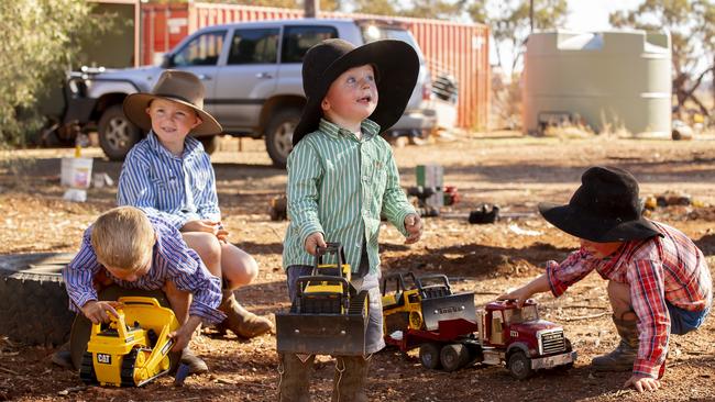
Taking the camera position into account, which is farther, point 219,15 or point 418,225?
point 219,15

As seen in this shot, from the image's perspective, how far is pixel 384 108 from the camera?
5.08 m

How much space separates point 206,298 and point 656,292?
6.44ft

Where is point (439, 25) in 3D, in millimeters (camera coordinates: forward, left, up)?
(27656, -1889, 4045)

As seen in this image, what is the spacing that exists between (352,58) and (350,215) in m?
0.62

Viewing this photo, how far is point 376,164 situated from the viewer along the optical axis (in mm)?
4824

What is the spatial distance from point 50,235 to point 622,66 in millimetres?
19013

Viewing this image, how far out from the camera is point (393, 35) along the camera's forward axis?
17516 millimetres

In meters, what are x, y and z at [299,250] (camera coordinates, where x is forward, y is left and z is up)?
(4.66, 0.22, -0.19)

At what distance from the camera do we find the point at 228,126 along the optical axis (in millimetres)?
17422

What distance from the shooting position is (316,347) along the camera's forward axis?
4.22m

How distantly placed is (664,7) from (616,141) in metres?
22.6

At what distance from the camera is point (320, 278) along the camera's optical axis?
4.18m

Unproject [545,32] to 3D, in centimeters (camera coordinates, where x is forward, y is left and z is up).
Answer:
(2745, -429, 386)

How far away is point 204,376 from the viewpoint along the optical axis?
5.52 metres

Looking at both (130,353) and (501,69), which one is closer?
(130,353)

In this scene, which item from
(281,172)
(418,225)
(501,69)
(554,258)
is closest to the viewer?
(418,225)

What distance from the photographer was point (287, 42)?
17203 mm

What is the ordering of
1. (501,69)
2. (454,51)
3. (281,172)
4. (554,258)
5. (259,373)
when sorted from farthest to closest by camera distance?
(501,69), (454,51), (281,172), (554,258), (259,373)

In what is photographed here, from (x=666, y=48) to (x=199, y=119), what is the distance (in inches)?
903

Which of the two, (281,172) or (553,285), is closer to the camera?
(553,285)

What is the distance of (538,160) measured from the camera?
19.4 m

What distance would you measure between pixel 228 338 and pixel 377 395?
1.39 m
